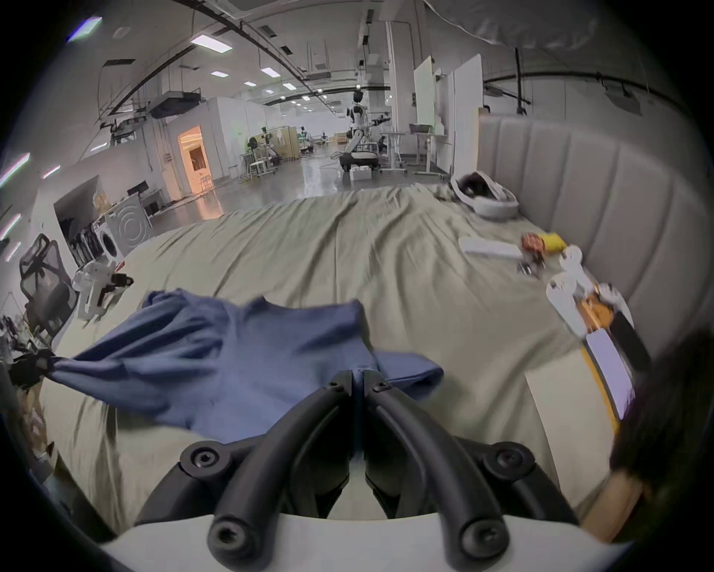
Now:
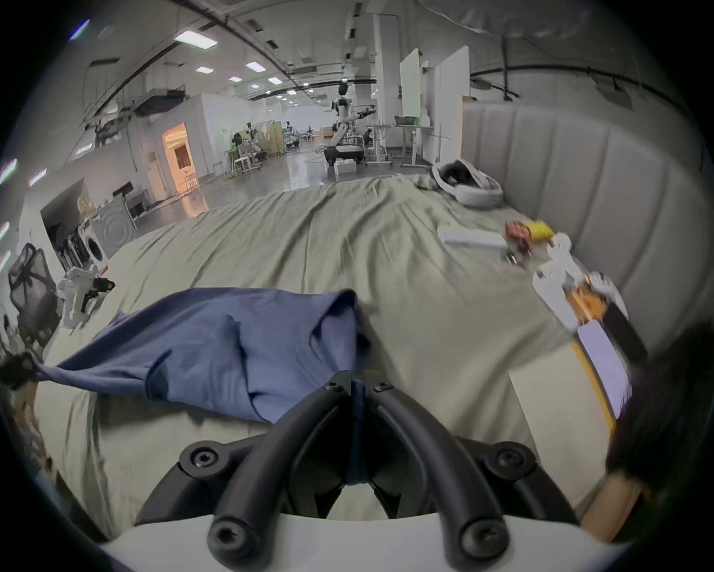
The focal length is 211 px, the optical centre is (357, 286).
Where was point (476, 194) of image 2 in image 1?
[493, 206]
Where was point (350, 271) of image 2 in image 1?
[379, 278]
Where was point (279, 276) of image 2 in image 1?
[310, 279]
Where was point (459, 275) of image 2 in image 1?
[479, 284]
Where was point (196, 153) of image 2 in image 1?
[212, 156]
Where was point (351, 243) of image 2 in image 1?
[379, 251]
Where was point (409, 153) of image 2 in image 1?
[424, 161]
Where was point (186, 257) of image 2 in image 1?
[211, 258]
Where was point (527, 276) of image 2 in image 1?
[541, 286]
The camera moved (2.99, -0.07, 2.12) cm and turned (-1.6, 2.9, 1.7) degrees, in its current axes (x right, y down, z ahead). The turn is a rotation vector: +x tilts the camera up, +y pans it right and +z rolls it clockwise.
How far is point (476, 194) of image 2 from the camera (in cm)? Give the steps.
Same point in image 1: (493, 206)
Lens distortion: too large to triangulate
Estimated depth ≈ 48.8 cm
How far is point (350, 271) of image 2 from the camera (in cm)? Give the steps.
Same point in image 1: (379, 278)
Lens distortion: small
Without the rotation = (379, 278) rotated by (1.6, -2.9, -1.7) degrees = (368, 272)
Parallax in x = 368 − 350 = 18 px
Pixels from centre = 368 − 357 = 11 px
Depth = (focal length × move right − pixels from centre × move ahead) ÷ parallax = (211 × 2.99 − 11 × 2.12) ÷ 18 = (630.89 − 23.32) ÷ 18 = 607.57 ÷ 18 = 33.8 cm
